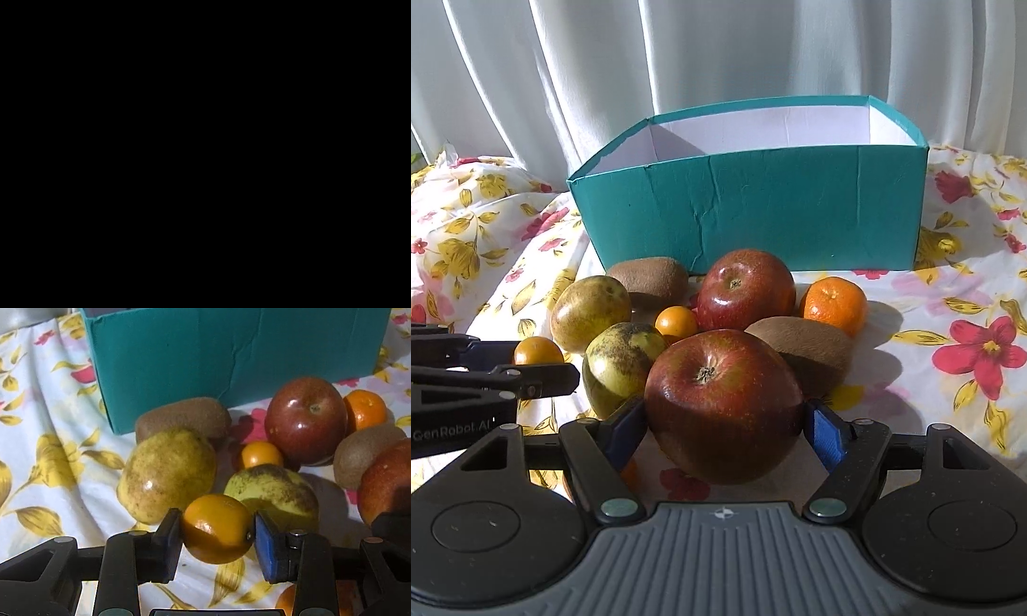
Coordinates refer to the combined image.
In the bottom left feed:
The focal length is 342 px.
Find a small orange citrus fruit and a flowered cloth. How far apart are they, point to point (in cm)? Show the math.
Small orange citrus fruit: pixel (217, 529), depth ~ 12.8 cm
Flowered cloth: pixel (1, 454), depth ~ 26.5 cm
Gap across the image ~ 19.5 cm
Depth gap = 26.5 - 12.8 = 13.7 cm
Distance = sqrt(gap across the image**2 + depth gap**2) = sqrt(19.5**2 + 13.7**2) = 23.8 cm
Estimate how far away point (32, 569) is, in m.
0.078
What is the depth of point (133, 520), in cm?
22.6
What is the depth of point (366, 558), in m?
0.083
